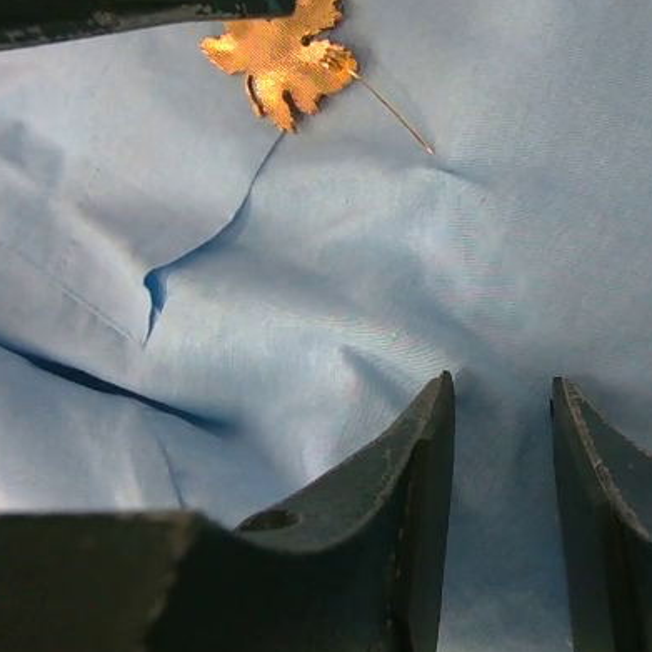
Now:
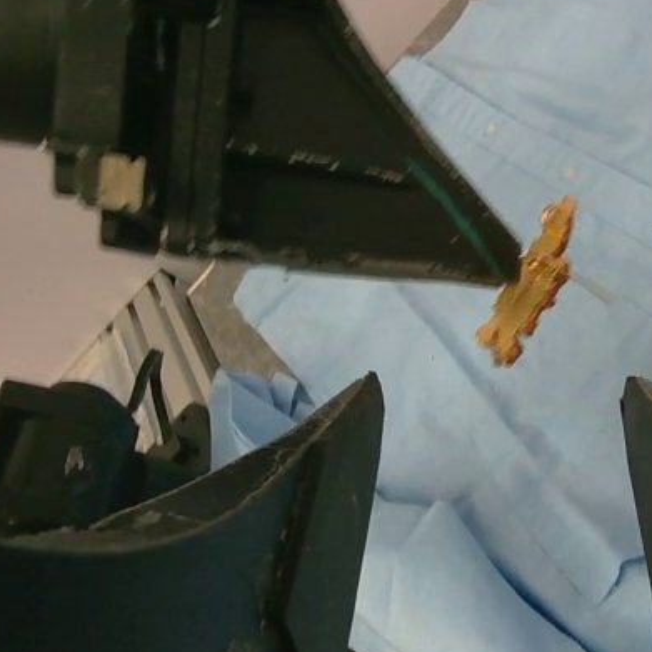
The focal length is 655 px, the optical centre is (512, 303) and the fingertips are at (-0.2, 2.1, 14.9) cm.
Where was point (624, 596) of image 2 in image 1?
[172, 319]
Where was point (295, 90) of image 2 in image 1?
out of view
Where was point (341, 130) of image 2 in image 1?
out of view
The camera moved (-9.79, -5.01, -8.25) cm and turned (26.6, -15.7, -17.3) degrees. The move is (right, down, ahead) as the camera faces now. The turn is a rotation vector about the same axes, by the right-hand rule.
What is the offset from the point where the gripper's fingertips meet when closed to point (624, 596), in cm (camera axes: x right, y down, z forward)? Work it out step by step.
Match in image 1: (172, 319)
Lens distortion: small
Corrected for the turn = (172, 319) rotated by (-26.6, 15.7, 17.3) degrees = (321, 548)
Parallax in x = 321 − 624 = -303 px
Pixels from centre = 321 − 512 = -191 px
Depth = (focal length × move right − pixels from centre × move ahead) / parallax = (655 × (-9.79) − (-191) × (-8.25)) / (-303) = (-6412.45 − 1575.75) / (-303) = -7988.2 / (-303) = 26.4 cm
Right of the camera = (x − centre x) × depth / focal length = (624 − 512) × 26.4 / 655 = 4.5 cm
Down from the camera = (y − centre y) × depth / focal length = (596 − 303) × 26.4 / 655 = 11.8 cm
Offset = (right, down, depth) − fingertips = (4.5, 11.8, 26.4) − (-0.2, 2.1, 14.9) = (4.7, 9.7, 11.5) cm
Would closing now pinch that exact spot? no
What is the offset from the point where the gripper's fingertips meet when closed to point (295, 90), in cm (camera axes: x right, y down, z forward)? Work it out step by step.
Match in image 1: out of view, so can't triangulate
Depth by eye ≈ 14.7 cm
Right of the camera = (x − centre x) × depth / focal length = (295 − 512) × 14.7 / 655 = -4.9 cm
Down from the camera = (y − centre y) × depth / focal length = (90 − 303) × 14.7 / 655 = -4.8 cm
Offset = (right, down, depth) − fingertips = (-4.9, -4.8, 14.7) − (-0.2, 2.1, 14.9) = (-4.7, -6.9, -0.2) cm
Would closing now pinch that exact spot? no
